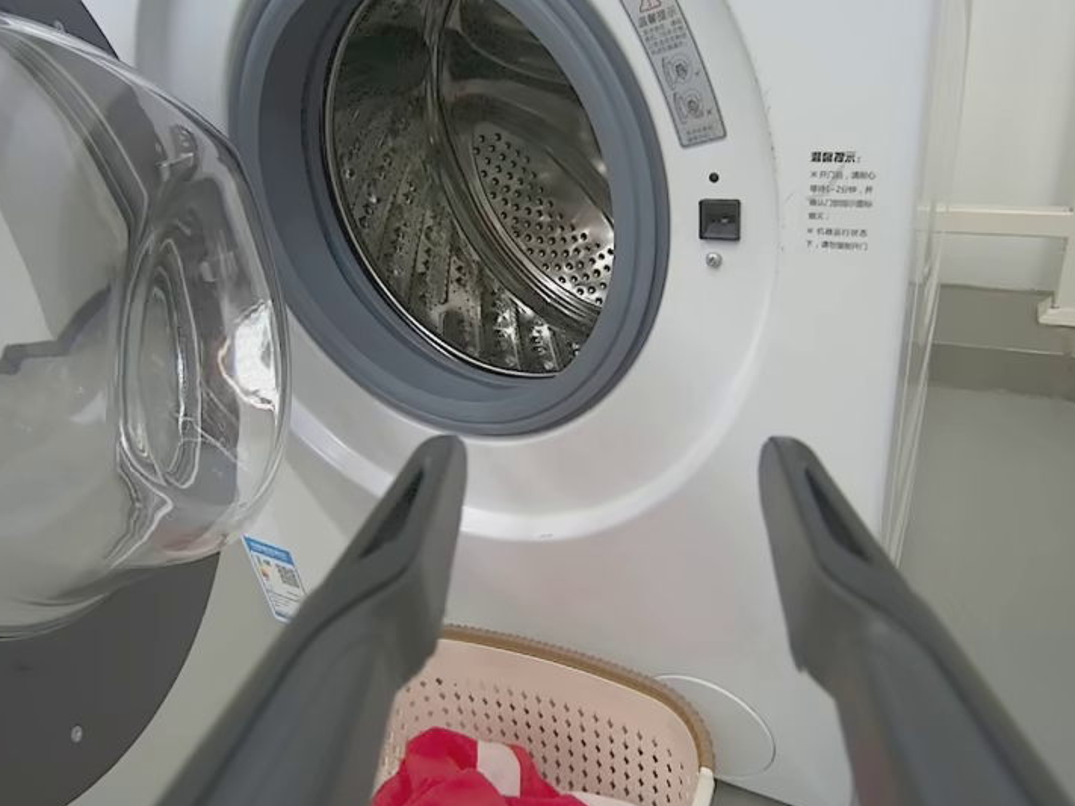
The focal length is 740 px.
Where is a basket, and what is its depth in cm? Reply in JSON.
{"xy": [613, 737], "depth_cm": 55.8}
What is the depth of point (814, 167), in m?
0.346
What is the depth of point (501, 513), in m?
0.574
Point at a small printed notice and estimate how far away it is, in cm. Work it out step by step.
Pixel: (841, 200)
Edge pixels: (837, 251), (846, 150)
Span in the image = √((846 − 837)² + (251 − 150)²) = 101 px
Real span ≈ 4.6 cm
Distance = focal length × real span ÷ span in the image = 740 × 4.6 ÷ 101 = 33.7 cm
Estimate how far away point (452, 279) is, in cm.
82.0
